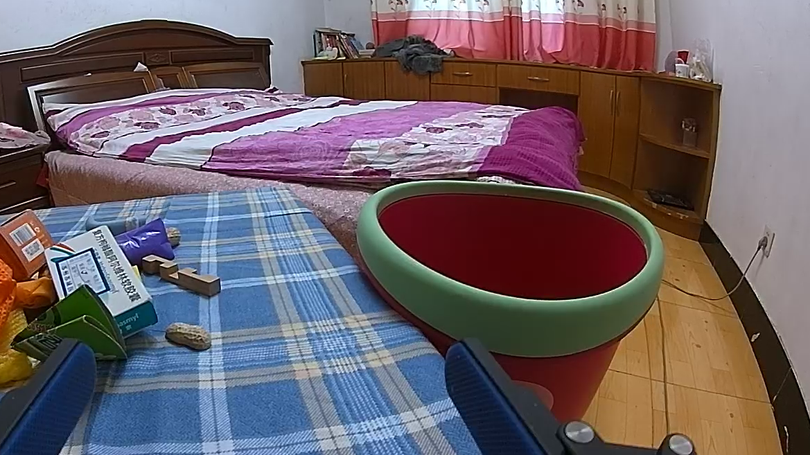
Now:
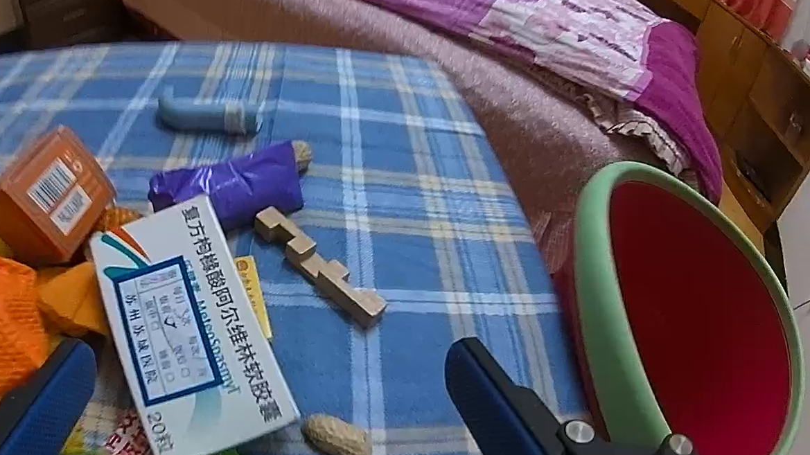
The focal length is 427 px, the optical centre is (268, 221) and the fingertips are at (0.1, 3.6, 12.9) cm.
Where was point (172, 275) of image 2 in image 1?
[86, 255]
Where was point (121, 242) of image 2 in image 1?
[60, 248]
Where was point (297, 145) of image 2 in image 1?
[170, 229]
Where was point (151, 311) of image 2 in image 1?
[74, 270]
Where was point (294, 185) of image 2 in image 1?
[167, 245]
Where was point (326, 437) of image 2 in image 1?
[179, 333]
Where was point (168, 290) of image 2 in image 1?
[83, 261]
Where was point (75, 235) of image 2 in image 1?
[34, 264]
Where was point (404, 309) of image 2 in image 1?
[236, 286]
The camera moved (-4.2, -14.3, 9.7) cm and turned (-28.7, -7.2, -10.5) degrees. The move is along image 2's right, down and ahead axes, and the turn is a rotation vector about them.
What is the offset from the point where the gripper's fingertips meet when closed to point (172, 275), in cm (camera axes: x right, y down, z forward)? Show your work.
Same point in image 1: (86, 255)
Lens distortion: small
Corrected for the turn = (86, 255) rotated by (28.7, 7.2, 10.5) degrees = (149, 1)
Disparity in y = 1 − 275 = -274 px
Pixels from centre = 1 − 221 = -220 px
Depth = (focal length × move down − pixels from centre × move ahead) ÷ disparity = (427 × (-14.3) − (-220) × 9.7) ÷ (-274) = (-6106.1 − (-2134)) ÷ (-274) = -3972.1 ÷ (-274) = 14.5 cm
Right of the camera ≈ -3.4 cm
Down from the camera ≈ 1.9 cm
Offset = (right, down, depth) − fingertips = (-3.4, 1.9, 14.5) − (0.1, 3.6, 12.9) = (-3.5, -1.7, 1.6) cm
Would the fingertips close on that exact spot? no
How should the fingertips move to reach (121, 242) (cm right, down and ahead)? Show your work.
Same point in image 1: (60, 248)
Lens distortion: large, but it has little effect on this depth
Corrected for the turn = (60, 248) rotated by (28.7, 7.2, 10.5) degrees = (122, -12)
Disparity in y = -12 − 242 = -254 px
Pixels from centre = -12 − 221 = -233 px
Depth = (focal length × move down − pixels from centre × move ahead) ÷ disparity = (427 × (-14.3) − (-233) × 9.7) ÷ (-254) = (-6106.1 − (-2260.1)) ÷ (-254) = -3846 ÷ (-254) = 15.1 cm
Right of the camera ≈ -5.5 cm
Down from the camera ≈ 0.8 cm
Offset = (right, down, depth) − fingertips = (-5.5, 0.8, 15.1) − (0.1, 3.6, 12.9) = (-5.6, -2.8, 2.2) cm
Would the fingertips close on that exact spot? no
